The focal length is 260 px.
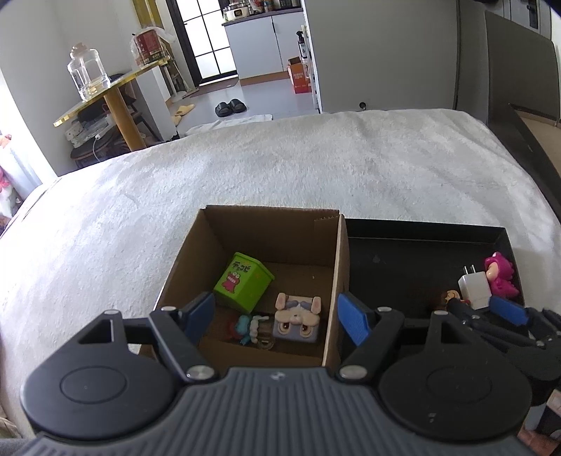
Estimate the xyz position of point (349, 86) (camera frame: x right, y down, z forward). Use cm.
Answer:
(43.6, -87.8, 133.9)

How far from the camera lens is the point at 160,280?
35.3 centimetres

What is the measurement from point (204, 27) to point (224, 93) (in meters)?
1.009

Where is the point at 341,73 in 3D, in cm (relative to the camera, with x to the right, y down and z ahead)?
(37.9, -93.5, 128.2)

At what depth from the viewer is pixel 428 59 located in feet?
3.590

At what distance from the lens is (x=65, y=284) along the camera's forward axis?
396 millimetres

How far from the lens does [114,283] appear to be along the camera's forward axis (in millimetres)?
369

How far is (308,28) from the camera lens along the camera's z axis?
110.1 cm

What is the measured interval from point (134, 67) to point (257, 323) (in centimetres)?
173.5

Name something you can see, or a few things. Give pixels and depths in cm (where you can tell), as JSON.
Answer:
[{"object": "cardboard box", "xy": [326, 274], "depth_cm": 30.0}, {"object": "rabbit-face block", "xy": [297, 317], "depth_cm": 23.2}, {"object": "dark headboard", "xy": [519, 88]}, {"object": "green tin", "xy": [244, 282], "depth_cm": 25.5}, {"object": "glass jar", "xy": [86, 74]}, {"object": "white bedspread", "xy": [316, 168], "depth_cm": 47.4}]

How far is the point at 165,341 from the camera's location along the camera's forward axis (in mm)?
73

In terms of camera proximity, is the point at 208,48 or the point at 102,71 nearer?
the point at 102,71

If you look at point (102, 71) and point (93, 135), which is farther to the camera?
point (93, 135)

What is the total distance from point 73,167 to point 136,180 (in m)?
1.154

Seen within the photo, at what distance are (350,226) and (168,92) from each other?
10.289 feet

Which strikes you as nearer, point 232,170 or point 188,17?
point 232,170

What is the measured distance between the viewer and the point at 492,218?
0.308 m

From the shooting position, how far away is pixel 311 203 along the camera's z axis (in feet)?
1.335
